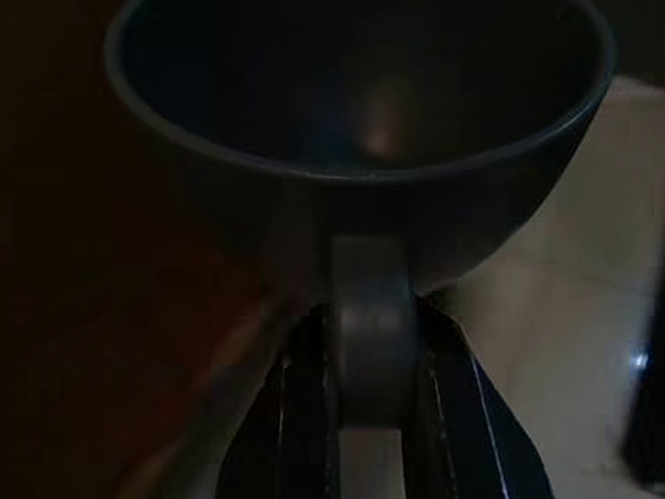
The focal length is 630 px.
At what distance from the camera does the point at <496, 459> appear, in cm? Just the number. 7.3
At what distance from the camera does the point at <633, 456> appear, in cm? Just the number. 85.3
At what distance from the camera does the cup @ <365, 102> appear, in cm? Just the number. 18.3
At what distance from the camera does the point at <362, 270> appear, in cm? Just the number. 9.1
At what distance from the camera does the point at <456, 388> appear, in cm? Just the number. 8.2
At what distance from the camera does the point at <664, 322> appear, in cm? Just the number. 95.9
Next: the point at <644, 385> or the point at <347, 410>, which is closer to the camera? point at <347, 410>
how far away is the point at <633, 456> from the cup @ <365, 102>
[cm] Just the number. 83.8
